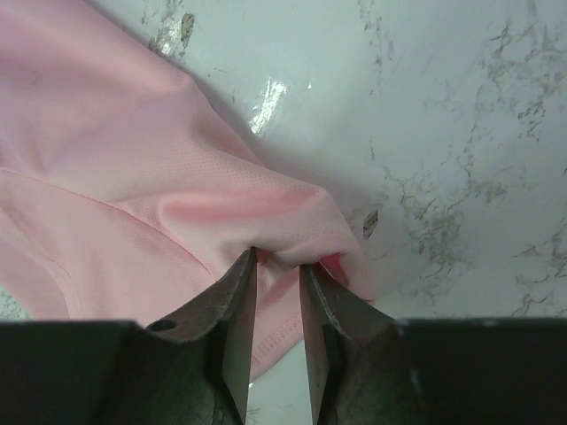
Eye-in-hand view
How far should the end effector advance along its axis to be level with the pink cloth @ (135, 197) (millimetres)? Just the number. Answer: 44
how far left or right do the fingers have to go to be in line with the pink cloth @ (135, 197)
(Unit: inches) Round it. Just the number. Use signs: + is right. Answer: -3
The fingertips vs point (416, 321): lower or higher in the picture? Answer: higher
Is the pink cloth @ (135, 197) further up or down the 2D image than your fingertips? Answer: up
